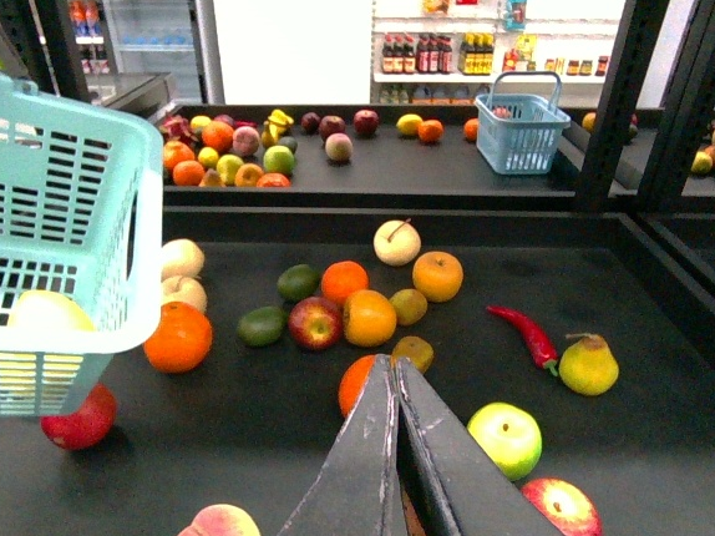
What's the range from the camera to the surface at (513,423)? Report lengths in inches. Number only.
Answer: 21
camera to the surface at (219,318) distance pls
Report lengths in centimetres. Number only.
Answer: 81
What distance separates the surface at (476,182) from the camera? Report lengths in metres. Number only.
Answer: 1.26
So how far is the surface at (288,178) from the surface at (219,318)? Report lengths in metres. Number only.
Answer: 0.60
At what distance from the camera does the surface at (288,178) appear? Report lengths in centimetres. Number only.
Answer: 131
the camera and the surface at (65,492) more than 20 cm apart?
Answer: yes
